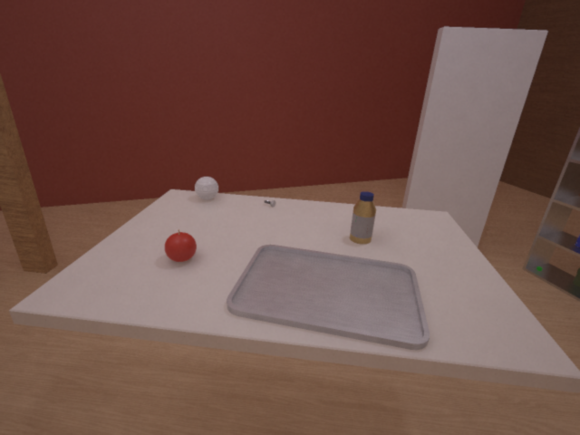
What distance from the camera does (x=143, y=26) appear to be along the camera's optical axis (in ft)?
7.881

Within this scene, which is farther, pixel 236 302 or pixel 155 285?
pixel 155 285

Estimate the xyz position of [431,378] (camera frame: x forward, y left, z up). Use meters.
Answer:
(1.319, -0.577, -0.655)

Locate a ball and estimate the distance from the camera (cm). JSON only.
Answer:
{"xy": [207, 188], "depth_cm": 90.4}

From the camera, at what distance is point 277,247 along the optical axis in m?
0.691

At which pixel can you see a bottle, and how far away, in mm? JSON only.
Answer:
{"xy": [362, 219], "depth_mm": 717}

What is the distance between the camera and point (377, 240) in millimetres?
761

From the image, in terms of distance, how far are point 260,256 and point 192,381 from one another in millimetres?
869

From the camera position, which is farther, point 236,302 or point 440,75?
point 440,75

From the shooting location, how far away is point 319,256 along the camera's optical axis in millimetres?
678

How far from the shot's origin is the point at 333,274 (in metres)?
0.622

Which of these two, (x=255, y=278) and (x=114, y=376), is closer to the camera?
(x=255, y=278)

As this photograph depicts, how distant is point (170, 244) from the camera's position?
61.4cm

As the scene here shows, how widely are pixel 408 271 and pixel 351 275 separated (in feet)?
0.383

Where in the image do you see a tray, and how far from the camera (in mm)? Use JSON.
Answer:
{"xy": [333, 295], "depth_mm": 562}

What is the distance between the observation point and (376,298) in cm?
56.1

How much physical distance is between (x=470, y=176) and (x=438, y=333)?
1750 mm

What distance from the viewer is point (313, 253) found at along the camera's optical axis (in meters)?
0.678

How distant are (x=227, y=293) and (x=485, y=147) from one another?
6.190 ft

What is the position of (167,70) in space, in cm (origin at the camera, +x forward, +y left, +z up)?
(256.6, 97.2, 116.6)
